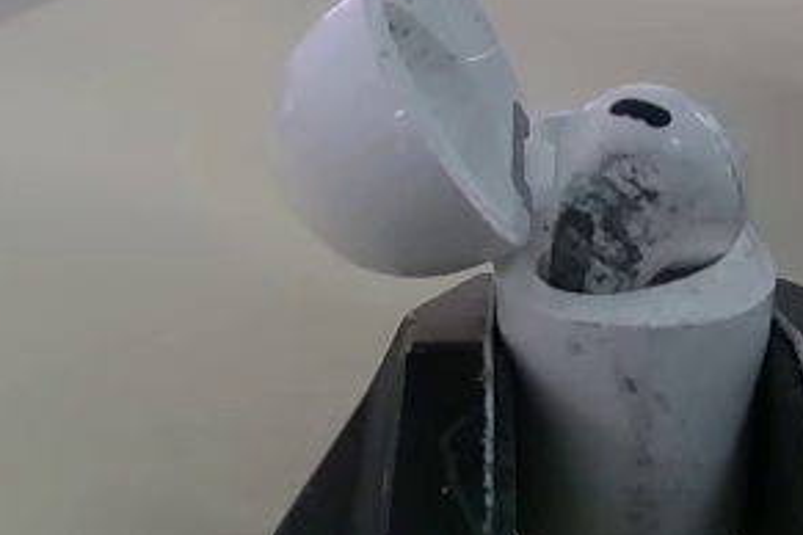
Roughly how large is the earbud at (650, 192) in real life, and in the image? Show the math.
True span ≈ 1.5 cm
Edges: (640, 287), (661, 90)
Span in pixels = √((661 − 640)² + (287 − 90)²) = 198 px
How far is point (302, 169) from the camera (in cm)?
7.0
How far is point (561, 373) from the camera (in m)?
0.074
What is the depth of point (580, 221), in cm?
7.3
